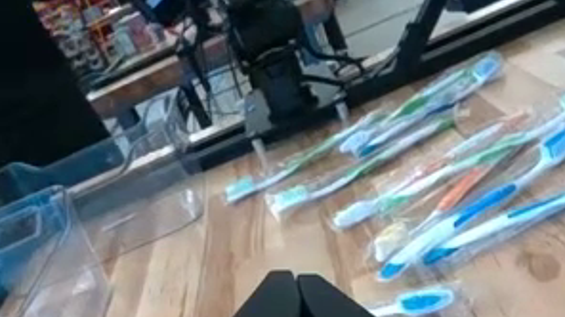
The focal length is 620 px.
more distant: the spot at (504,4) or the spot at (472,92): spot at (504,4)
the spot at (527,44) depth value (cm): 81.4
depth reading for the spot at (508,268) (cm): 42.1
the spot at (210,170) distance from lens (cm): 87.1
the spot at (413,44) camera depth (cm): 88.6
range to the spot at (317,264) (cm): 52.4
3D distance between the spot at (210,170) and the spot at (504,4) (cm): 49.7
